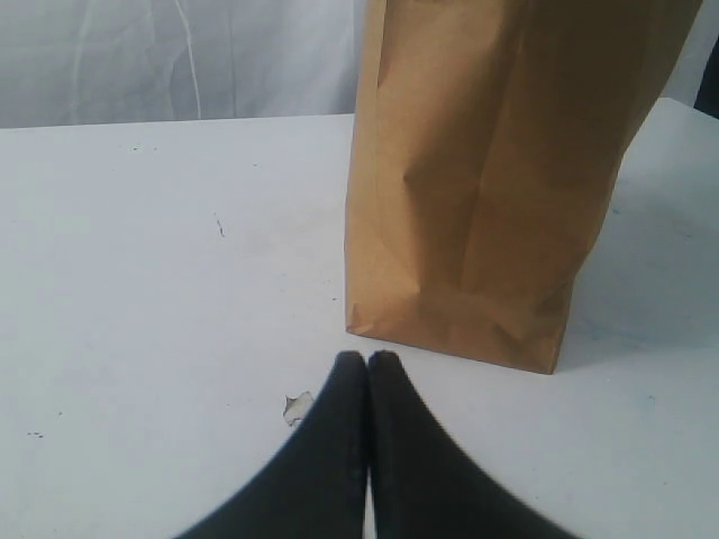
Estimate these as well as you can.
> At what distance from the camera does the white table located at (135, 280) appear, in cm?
approximately 41.4 cm
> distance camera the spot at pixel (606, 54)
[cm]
approximately 24.9 cm
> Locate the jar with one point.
I don't see a jar.
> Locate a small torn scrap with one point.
(297, 407)
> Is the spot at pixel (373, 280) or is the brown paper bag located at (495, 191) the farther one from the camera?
the spot at pixel (373, 280)
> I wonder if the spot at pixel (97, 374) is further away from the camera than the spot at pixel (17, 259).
nope
